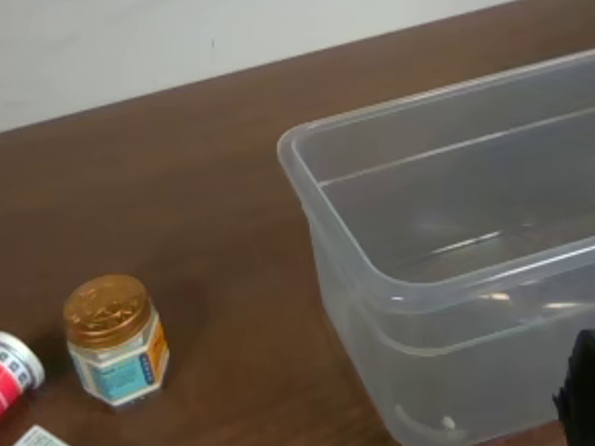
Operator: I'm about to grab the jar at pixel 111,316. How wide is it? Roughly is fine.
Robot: approximately 0.04 metres
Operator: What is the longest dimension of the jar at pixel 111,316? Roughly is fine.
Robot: approximately 0.06 metres
